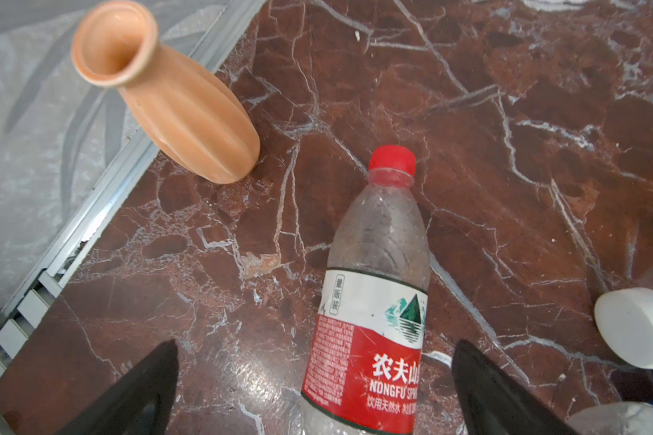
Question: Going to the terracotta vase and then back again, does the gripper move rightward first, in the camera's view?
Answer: no

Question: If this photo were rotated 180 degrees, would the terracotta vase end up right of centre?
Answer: yes

